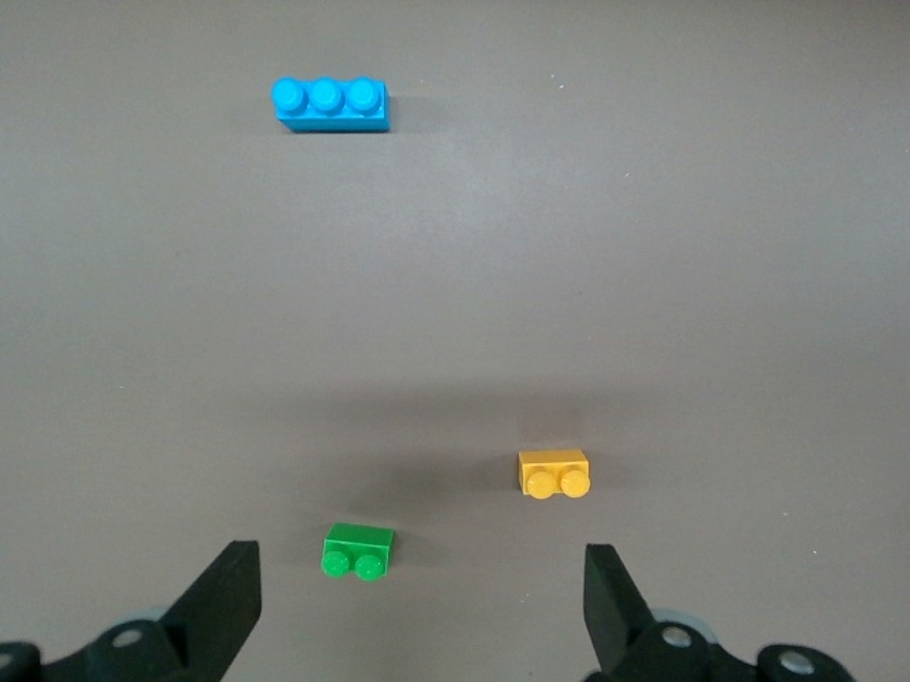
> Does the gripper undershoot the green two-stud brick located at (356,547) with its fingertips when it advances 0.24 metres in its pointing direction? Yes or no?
Yes
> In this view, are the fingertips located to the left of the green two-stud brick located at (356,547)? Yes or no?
No
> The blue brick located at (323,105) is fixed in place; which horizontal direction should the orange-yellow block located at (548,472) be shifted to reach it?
left
